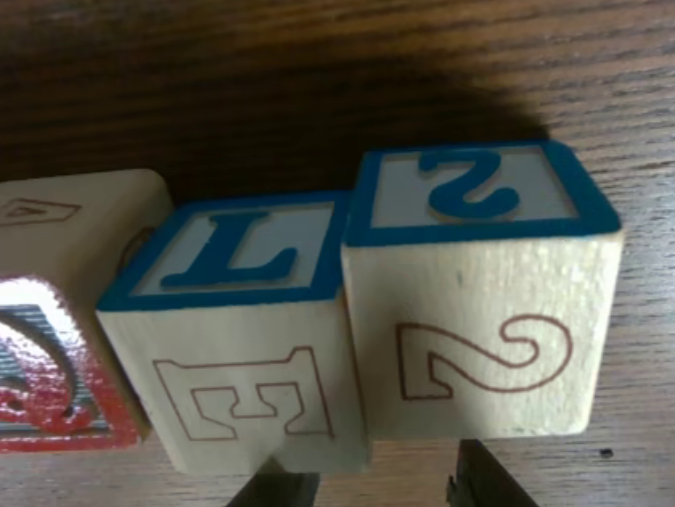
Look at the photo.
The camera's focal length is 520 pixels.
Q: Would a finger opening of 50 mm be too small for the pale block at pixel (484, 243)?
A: No
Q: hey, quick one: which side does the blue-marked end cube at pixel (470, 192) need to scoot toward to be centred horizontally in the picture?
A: Left
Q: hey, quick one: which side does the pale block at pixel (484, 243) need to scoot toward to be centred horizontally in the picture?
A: Left
